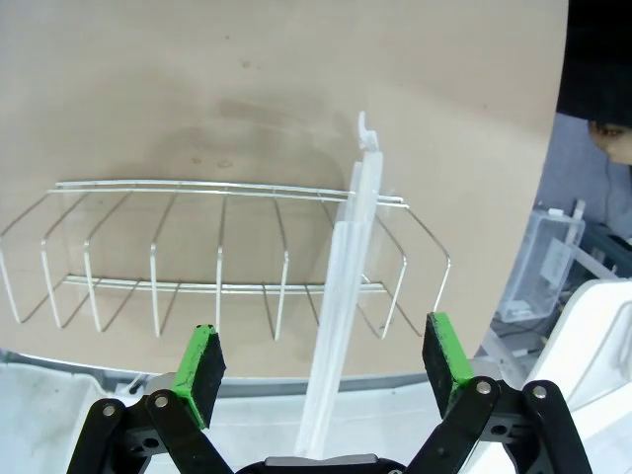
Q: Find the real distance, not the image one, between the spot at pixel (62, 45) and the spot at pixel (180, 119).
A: Approximately 12.4 centimeters.
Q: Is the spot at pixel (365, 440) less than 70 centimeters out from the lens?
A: No.
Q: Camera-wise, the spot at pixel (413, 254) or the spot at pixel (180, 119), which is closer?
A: The spot at pixel (180, 119).
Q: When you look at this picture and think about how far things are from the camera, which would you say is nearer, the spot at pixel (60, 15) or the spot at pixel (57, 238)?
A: The spot at pixel (60, 15).
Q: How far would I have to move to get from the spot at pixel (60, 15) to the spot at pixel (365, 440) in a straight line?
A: Approximately 151.6 centimeters.
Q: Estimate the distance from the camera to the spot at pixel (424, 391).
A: Approximately 155.2 centimeters.
